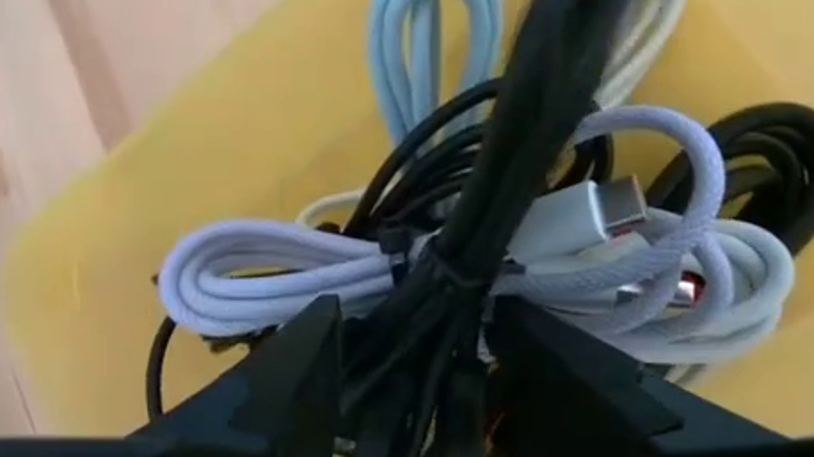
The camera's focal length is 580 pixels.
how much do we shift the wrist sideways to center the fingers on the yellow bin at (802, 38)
9.4 centimetres to the right, approximately.
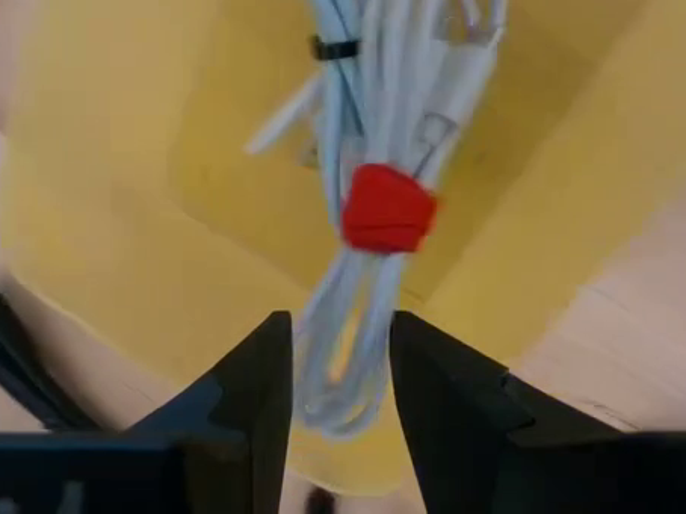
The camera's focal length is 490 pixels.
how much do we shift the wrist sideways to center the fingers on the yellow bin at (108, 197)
8.7 centimetres to the left, approximately.
